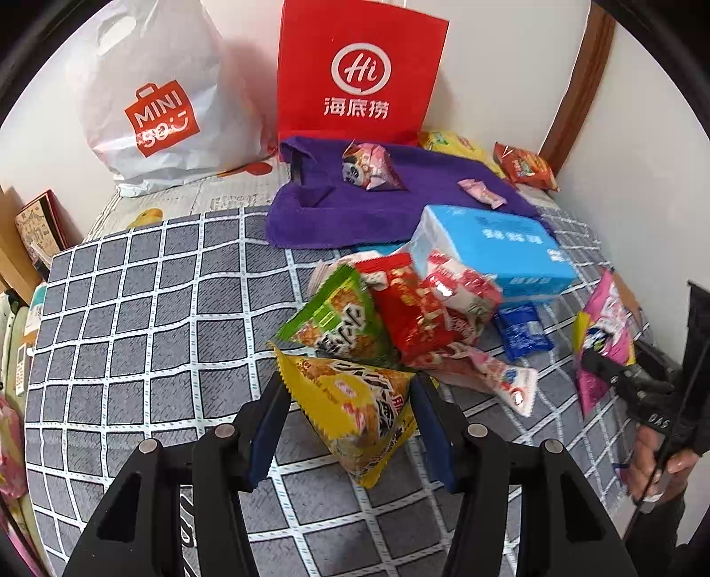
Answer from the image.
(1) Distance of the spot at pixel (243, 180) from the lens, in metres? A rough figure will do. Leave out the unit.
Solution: 0.32
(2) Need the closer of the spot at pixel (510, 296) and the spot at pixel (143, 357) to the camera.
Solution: spot at pixel (143, 357)
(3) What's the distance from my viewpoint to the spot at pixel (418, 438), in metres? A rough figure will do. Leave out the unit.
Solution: 0.15
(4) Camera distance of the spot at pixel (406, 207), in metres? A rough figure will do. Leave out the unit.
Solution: 0.31
